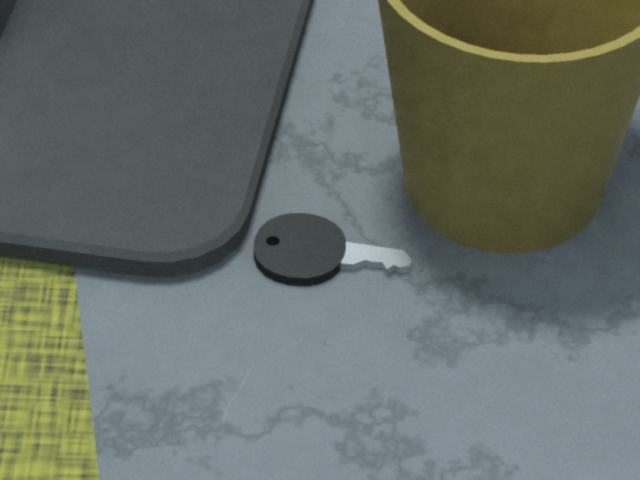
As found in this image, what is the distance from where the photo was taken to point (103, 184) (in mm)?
668

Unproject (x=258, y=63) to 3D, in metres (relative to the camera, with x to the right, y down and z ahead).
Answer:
(-0.019, -0.054, 0.709)

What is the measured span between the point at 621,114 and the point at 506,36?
0.209 ft

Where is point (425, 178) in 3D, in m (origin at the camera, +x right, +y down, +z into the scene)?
(0.030, -0.018, 0.656)

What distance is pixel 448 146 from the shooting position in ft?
2.086

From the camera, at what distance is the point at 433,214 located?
0.666m

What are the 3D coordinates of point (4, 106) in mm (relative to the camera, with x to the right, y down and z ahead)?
(-95, -40, 692)

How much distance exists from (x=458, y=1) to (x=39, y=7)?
0.139m

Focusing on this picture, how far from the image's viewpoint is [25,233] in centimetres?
65.3

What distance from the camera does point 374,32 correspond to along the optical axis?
73.6 cm

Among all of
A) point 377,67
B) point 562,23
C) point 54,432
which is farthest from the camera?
point 377,67

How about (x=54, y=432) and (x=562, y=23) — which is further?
(x=562, y=23)

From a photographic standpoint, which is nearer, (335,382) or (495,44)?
(335,382)

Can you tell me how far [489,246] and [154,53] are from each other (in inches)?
4.95

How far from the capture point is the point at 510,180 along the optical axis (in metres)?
0.638

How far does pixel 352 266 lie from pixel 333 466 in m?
0.073

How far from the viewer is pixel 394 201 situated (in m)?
0.680

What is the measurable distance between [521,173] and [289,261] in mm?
72

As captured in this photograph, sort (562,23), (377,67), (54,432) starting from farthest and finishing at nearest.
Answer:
(377,67) > (562,23) > (54,432)

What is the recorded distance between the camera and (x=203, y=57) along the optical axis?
71.0 cm

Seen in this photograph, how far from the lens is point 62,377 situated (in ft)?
2.061

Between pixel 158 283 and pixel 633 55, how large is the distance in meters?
0.149
